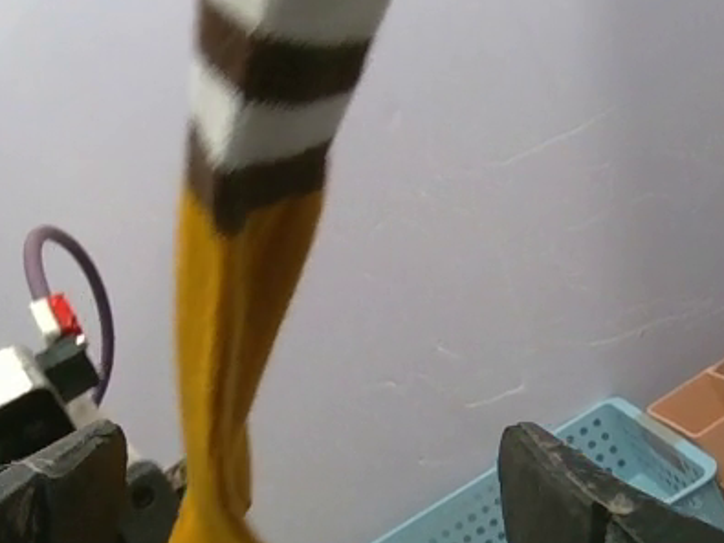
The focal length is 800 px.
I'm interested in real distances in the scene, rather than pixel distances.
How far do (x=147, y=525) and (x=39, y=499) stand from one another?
0.17 meters

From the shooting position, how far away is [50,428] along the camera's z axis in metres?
0.27

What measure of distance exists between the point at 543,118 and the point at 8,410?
22.11 inches

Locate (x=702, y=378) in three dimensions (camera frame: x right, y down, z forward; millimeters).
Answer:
(287, 91, 666)

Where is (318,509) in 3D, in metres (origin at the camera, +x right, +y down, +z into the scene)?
(-0.044, 0.235, 0.769)

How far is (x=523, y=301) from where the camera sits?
2.411 feet

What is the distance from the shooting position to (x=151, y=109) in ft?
2.36

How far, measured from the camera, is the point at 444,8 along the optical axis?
701 millimetres

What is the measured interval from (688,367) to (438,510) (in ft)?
0.89

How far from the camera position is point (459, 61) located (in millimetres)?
706

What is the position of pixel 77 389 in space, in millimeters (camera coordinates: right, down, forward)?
(-100, 42, 276)

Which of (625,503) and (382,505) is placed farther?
(382,505)

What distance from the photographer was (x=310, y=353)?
74.7 centimetres

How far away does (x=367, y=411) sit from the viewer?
754 millimetres

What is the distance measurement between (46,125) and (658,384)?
2.008 ft

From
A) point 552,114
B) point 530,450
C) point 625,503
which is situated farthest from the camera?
point 552,114

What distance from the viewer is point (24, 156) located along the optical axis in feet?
2.39

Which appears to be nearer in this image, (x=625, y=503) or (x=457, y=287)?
(x=625, y=503)

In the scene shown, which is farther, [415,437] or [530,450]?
[415,437]

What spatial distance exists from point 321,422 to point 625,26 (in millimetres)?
444

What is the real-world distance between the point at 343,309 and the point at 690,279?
0.32m

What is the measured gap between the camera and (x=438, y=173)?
0.72 metres

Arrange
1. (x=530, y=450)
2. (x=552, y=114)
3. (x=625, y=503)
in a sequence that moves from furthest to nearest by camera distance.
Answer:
(x=552, y=114) → (x=530, y=450) → (x=625, y=503)
